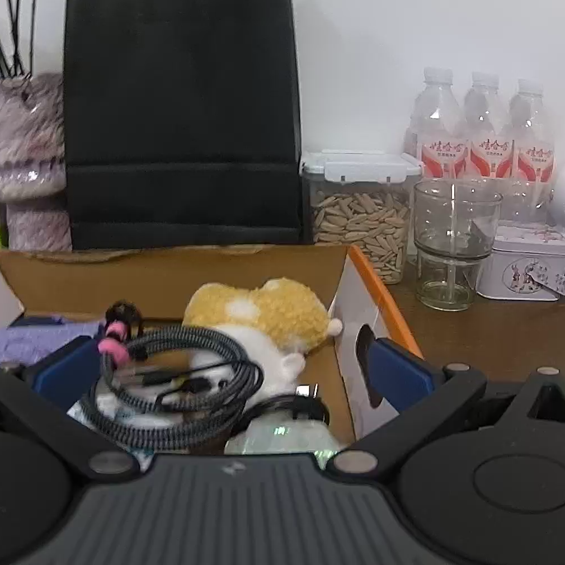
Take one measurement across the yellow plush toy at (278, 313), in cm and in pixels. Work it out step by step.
Physical span ≈ 10.8 cm
Endpoints: (196, 291), (342, 330)
Apparent span = √((342 − 196)² + (330 − 291)²) = 151 px
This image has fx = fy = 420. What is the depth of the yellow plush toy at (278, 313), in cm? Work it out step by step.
Depth = focal length × physical span / apparent span = 420 × 10.8 / 151 = 30.0 cm
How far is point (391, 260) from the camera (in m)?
0.405
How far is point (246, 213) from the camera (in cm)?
41.4
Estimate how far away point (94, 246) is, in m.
0.458
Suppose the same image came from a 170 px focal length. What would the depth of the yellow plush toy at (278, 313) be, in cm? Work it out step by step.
Depth = focal length × physical span / apparent span = 170 × 10.8 / 151 = 12.2 cm
